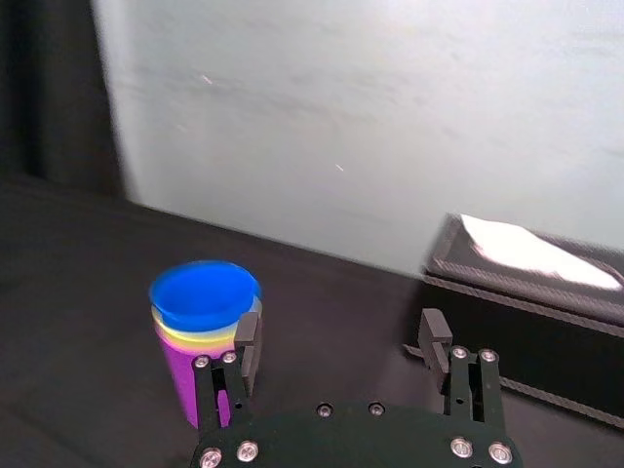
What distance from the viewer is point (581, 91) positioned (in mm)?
534

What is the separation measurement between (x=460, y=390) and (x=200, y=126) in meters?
0.838

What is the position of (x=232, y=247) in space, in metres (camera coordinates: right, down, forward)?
(-0.112, 0.009, 0.516)

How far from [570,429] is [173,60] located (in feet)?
2.969

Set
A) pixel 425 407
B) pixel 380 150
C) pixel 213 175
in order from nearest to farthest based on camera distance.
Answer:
1. pixel 425 407
2. pixel 380 150
3. pixel 213 175

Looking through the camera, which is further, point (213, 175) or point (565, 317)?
point (213, 175)

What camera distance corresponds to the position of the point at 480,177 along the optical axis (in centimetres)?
63.6

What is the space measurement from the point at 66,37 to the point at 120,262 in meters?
0.570

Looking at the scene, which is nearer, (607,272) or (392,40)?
(607,272)

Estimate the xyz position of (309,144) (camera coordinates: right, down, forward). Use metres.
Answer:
(-0.012, -0.187, 0.754)

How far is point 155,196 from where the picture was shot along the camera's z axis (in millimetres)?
1011

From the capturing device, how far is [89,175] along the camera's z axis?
844 millimetres

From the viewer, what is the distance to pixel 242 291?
26.1 cm

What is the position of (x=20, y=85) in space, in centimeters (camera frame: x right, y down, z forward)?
(-57.0, -29.9, 73.6)

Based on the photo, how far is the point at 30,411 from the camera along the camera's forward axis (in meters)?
0.272

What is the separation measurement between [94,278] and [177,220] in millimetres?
172

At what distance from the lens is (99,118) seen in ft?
2.704

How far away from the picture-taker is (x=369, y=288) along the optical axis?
443 mm

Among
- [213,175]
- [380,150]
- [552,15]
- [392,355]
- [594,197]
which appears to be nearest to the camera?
[392,355]

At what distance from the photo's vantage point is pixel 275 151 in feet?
2.608

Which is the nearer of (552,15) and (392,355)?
(392,355)

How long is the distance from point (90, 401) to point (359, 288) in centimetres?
27.7

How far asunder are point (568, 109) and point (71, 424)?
68.4cm
